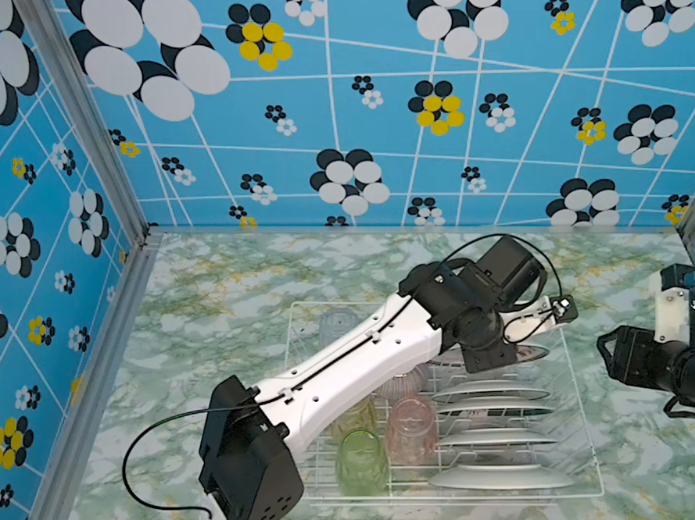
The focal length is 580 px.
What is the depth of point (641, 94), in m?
1.019
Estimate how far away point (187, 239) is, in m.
1.217
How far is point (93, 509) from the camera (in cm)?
86.7
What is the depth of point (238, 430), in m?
0.543
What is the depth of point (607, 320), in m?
1.082
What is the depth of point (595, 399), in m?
0.976
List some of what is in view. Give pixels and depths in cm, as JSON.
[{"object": "pink drinking glass", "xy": [405, 435], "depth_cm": 82.2}, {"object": "green drinking glass", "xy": [360, 474], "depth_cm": 79.5}]
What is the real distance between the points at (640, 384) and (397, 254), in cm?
61.3
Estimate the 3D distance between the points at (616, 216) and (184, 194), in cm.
92.1
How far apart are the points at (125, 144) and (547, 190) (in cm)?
84.7
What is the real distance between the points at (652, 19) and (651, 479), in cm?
72.6
